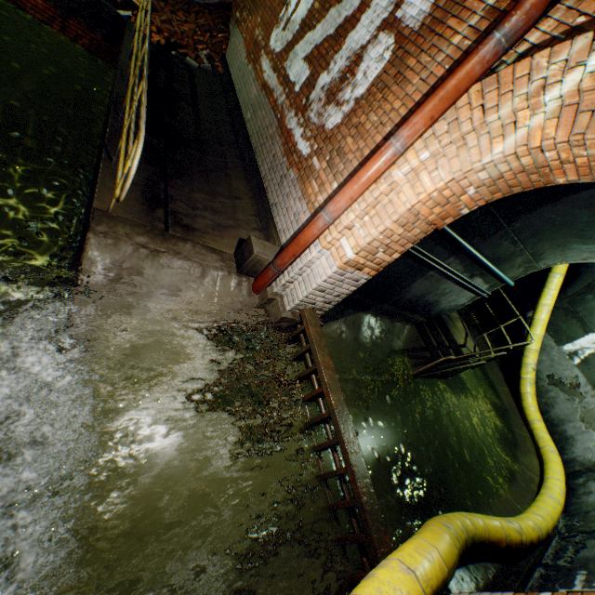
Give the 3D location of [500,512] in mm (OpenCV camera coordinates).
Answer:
(3742, 3965, 5480)

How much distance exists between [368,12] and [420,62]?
1.66 m

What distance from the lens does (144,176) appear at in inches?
175

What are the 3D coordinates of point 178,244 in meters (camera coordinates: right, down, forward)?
(-1.49, -0.66, 3.71)

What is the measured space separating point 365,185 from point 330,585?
4022 mm

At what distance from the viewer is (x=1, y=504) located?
8.63 ft

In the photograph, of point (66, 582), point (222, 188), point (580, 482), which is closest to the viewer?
point (66, 582)

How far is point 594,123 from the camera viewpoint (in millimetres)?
2074

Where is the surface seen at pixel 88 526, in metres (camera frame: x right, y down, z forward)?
(-1.66, 1.82, 2.37)

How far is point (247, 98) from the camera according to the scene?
6.71m

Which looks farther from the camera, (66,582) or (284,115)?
(284,115)

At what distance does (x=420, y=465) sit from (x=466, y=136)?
510cm

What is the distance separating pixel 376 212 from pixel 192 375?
2.78 m

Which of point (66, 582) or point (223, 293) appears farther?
point (223, 293)

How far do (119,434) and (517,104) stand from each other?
4.44 meters

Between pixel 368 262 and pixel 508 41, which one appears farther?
pixel 368 262

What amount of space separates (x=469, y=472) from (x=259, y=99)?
866 cm

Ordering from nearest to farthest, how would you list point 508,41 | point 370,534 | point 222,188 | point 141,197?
point 508,41 < point 370,534 < point 141,197 < point 222,188

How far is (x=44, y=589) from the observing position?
2.10 m

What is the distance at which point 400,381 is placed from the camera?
6.18 meters

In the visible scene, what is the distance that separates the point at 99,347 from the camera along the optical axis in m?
2.80

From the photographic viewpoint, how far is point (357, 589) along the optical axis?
2.28m

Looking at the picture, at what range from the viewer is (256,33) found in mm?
7148
